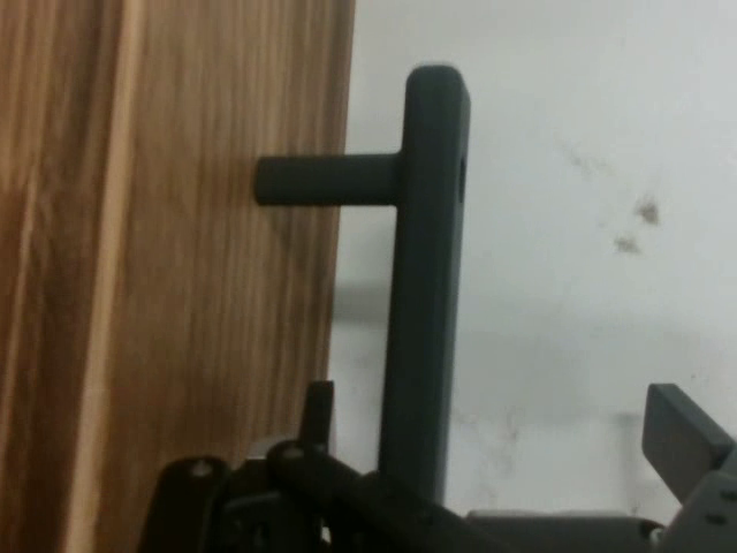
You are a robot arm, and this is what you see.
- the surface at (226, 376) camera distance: 17 cm
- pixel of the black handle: (424, 288)
